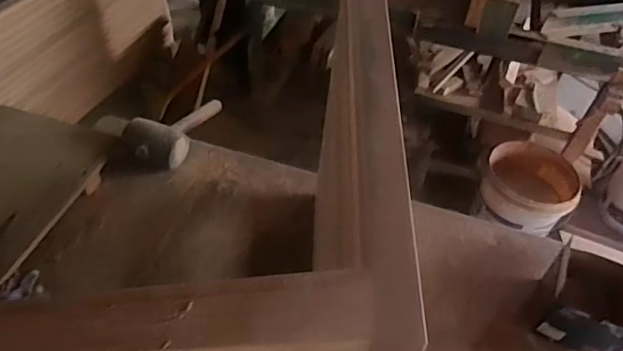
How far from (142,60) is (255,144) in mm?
640

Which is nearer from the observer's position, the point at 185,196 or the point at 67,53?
the point at 185,196

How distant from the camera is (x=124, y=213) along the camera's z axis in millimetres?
1041

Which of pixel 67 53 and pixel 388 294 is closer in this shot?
pixel 388 294

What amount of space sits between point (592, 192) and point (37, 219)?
2056 millimetres

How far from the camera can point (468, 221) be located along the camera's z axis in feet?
3.53

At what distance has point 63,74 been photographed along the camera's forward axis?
6.121 ft

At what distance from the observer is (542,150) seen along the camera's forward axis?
1740 mm

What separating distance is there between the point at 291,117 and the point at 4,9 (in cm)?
110.2

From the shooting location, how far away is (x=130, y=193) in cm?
107.1

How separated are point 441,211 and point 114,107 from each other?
1.56 meters

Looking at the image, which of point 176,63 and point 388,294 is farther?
point 176,63

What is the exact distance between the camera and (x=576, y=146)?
1.76m

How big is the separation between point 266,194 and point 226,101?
3.580ft

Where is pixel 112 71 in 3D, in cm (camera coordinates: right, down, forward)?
(-83.7, -43.9, 206.5)

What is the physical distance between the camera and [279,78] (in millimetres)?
2045

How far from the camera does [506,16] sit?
1.53 meters

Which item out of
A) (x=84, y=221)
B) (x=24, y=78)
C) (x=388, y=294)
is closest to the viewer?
(x=388, y=294)

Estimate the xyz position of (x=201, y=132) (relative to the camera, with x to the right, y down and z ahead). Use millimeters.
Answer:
(-468, -182, 2096)

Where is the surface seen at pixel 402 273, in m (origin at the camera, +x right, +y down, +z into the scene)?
(0.052, 0.056, 0.287)

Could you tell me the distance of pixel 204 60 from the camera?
2.06m

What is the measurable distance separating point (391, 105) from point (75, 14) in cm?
182.6

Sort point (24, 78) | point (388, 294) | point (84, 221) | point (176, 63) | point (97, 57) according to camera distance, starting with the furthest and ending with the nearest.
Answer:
point (176, 63), point (97, 57), point (24, 78), point (84, 221), point (388, 294)
